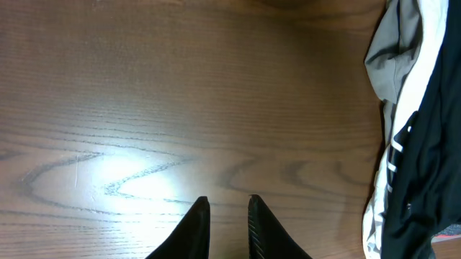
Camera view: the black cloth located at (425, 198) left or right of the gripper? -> Right
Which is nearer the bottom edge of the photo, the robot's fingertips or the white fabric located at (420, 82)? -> The robot's fingertips
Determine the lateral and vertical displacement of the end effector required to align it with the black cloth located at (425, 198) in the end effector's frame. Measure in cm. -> 27.9cm to the right, then 15.6cm down
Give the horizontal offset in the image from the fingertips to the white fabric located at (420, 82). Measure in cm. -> 24.6cm to the right
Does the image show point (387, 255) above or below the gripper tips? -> Below
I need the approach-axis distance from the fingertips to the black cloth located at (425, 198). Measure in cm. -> Approx. 18.9cm
